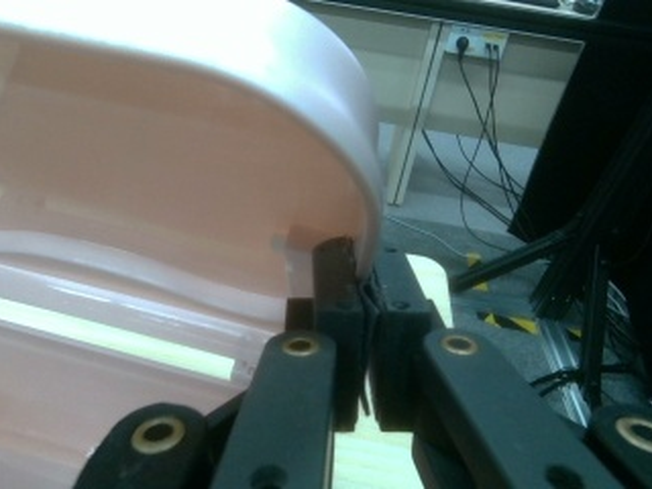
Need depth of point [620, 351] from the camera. Roughly 1.186 m from the viewpoint.
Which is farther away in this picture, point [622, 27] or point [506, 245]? Point [506, 245] is the more distant one.
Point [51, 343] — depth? 0.196 m from the camera.
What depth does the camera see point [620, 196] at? Somewhere near 1.042 m.
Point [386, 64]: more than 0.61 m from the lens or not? Yes.
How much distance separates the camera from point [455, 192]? Approximately 1.763 m.
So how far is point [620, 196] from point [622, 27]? Roughly 0.372 m in a straight line.
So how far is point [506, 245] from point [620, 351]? 0.472 m or so.
